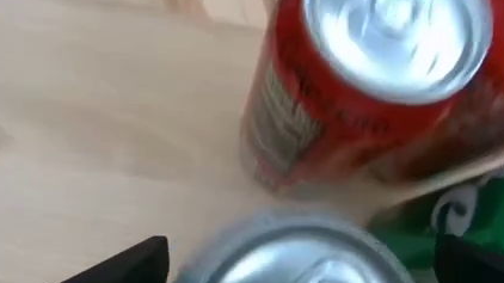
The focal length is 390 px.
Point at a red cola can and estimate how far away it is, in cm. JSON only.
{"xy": [376, 41], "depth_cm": 10.8}
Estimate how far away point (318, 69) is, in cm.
10.9
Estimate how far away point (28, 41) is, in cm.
22.1
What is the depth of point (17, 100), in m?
0.212
